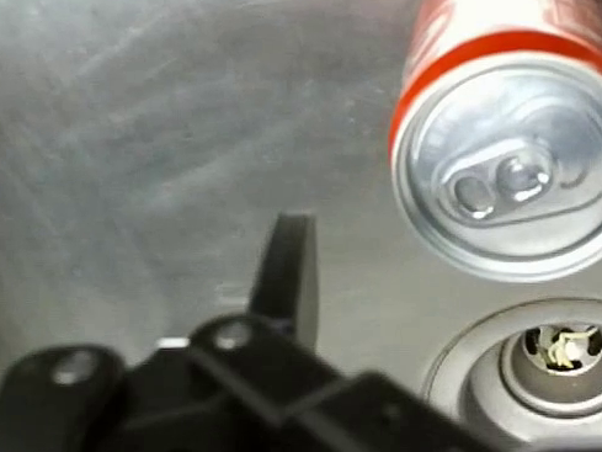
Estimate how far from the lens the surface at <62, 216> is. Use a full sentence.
The camera depth at the surface at <62, 216> is 32 cm.
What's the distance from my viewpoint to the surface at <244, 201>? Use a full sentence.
The camera depth at the surface at <244, 201> is 31 cm.
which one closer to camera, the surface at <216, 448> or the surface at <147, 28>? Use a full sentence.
Between the surface at <216, 448> and the surface at <147, 28>, the lens is nearest to the surface at <216, 448>.
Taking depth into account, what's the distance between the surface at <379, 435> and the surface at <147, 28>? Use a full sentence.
The surface at <379, 435> and the surface at <147, 28> are 21 cm apart.
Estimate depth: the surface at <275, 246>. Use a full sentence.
The distance between the lens and the surface at <275, 246> is 14 cm.
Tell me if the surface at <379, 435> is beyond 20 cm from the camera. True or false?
False.
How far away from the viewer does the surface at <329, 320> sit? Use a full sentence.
Seen from the camera, the surface at <329, 320> lies at a depth of 33 cm.
